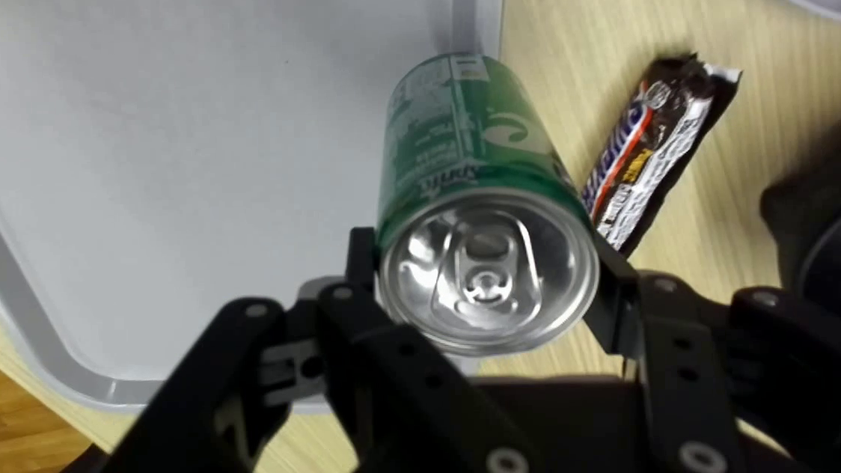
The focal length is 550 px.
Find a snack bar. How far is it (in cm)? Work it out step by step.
Location: (650, 152)
Edge pixels: (618, 122), (686, 166)
Apparent size = sqrt((686 - 618)^2 + (166 - 122)^2) = 81 px
Actual size: about 3.7 cm
Distance from the camera = focal length * actual size / apparent size = 550 * 3.7 / 81 = 25.1 cm
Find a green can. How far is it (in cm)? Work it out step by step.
Location: (464, 128)
Edge pixels: (378, 205), (583, 205)
Apparent size = 583 - 378 = 205 px
Actual size: about 5.3 cm
Distance from the camera = focal length * actual size / apparent size = 550 * 5.3 / 205 = 14.2 cm
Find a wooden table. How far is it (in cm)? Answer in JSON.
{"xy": [717, 234], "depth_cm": 30.8}
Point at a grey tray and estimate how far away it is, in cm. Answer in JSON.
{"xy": [171, 128], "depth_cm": 28.3}
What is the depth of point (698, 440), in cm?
7.2
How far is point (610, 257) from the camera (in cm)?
14.0
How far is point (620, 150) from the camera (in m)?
0.26
